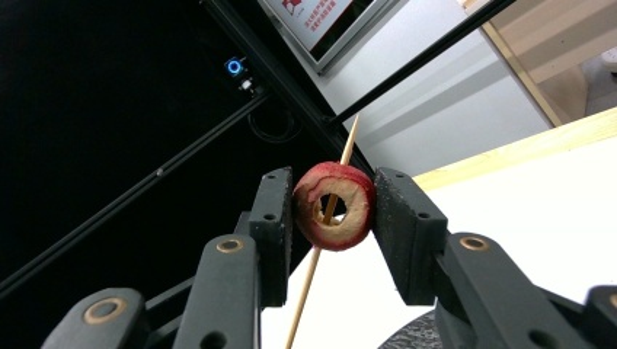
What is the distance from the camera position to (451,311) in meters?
0.068

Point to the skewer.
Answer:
[349, 146]

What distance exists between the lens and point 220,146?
1377mm

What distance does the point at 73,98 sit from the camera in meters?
1.125

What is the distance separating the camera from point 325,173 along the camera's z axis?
91mm

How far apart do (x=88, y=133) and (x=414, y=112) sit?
1381 mm

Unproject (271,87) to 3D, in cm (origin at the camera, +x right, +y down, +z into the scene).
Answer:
(-17.1, -40.6, 148.7)

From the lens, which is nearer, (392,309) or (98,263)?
(392,309)

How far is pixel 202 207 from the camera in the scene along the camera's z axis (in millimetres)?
1290

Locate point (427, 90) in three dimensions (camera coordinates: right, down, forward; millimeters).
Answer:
(549, -384, 1452)

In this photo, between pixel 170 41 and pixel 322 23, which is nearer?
pixel 170 41

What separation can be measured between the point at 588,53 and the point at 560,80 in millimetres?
270

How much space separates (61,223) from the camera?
1037mm

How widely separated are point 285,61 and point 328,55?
0.759 feet

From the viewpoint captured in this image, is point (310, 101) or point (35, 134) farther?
point (310, 101)

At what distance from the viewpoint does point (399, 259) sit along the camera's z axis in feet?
0.268

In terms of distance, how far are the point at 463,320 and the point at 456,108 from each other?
153.1cm

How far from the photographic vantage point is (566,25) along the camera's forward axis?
43.02 inches
